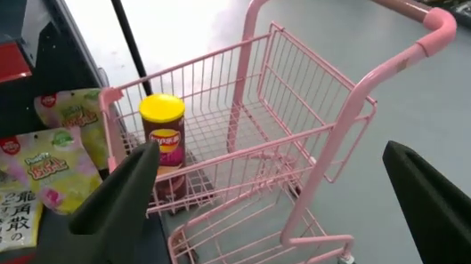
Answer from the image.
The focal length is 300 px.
1. Would the yellow lid go between two walls 0.04 meters apart?
No.
